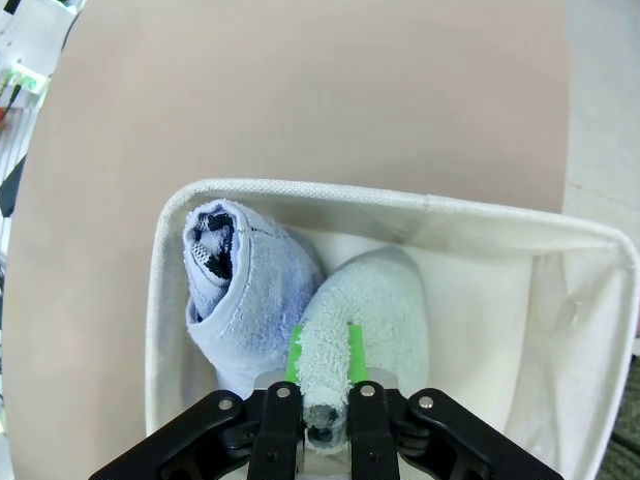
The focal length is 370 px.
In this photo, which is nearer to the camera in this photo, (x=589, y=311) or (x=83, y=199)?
(x=589, y=311)

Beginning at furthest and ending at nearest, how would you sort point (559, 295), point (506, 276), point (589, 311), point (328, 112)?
point (328, 112) → point (506, 276) → point (559, 295) → point (589, 311)

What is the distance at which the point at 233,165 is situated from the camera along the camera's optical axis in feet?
1.095

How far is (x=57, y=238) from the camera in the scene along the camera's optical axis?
1.148ft

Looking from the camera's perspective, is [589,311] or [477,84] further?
[477,84]

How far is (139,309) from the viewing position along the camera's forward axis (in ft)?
1.101

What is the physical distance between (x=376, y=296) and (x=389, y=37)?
10.89 inches

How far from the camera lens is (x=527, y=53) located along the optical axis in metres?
0.314

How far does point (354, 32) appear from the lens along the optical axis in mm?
330

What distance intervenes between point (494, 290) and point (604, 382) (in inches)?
5.30

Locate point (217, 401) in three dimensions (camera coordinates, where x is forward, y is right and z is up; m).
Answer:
(0.098, -0.030, -0.047)

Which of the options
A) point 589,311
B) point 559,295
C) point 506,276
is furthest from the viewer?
point 506,276

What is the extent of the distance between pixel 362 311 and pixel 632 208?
5.124 ft

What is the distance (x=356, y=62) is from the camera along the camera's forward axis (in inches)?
12.93

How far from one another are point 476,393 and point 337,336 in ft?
0.774

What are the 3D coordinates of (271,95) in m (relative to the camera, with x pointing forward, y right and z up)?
(0.334, -0.046, 0.136)

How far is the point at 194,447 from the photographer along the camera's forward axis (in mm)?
84

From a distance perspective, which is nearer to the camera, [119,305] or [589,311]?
[589,311]

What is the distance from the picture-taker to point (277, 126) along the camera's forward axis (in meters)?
0.332

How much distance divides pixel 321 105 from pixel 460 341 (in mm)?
246

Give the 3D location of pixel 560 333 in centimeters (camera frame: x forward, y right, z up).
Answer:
(24.1, 18.6, -7.1)

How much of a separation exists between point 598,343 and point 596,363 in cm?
1.3

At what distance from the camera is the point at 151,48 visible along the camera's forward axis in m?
0.351
